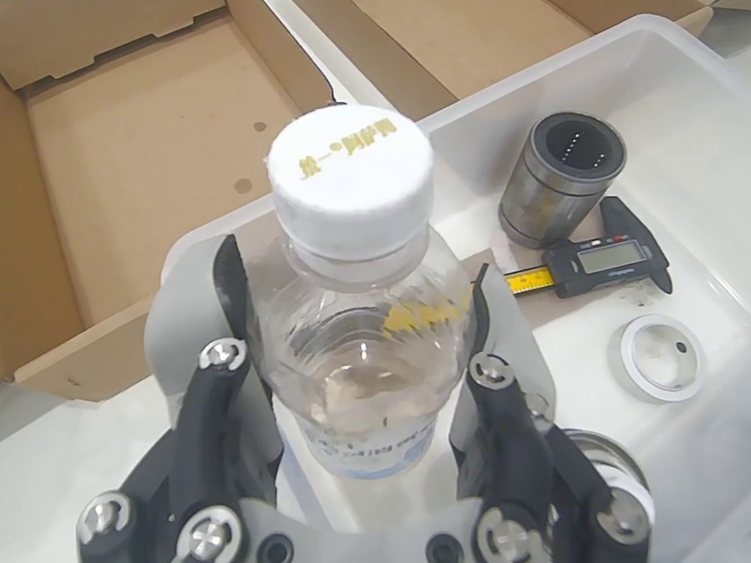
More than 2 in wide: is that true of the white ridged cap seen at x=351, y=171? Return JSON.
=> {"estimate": false}
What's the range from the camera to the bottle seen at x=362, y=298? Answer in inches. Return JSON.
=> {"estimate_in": 3.9}
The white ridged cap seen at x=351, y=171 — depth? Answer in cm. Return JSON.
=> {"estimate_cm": 8.1}
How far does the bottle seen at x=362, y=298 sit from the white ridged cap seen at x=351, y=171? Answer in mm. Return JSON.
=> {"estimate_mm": 32}
